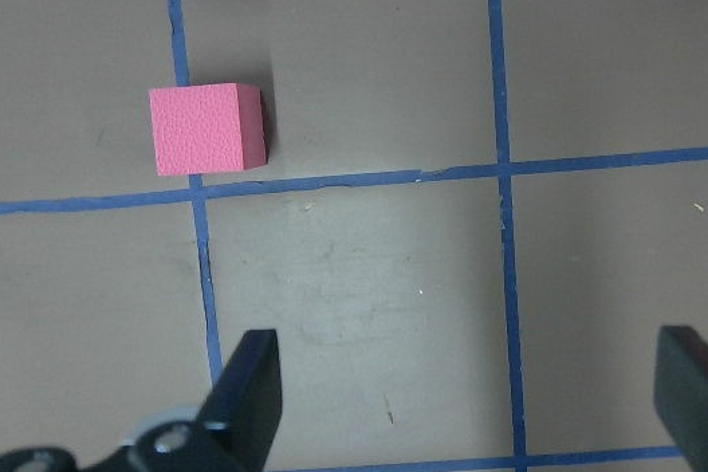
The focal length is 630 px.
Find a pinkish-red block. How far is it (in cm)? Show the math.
Position in the image: (207, 126)
Edges: (153, 133), (262, 124)
Size in pixels = √((262 - 153)² + (133 - 124)²) = 109 px
True size ≈ 7.5 cm
Depth = focal length · true size / size in pixels = 630 · 7.5 / 109 = 43.3 cm
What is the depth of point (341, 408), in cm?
51.1
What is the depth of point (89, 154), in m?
0.489
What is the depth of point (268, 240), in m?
0.495
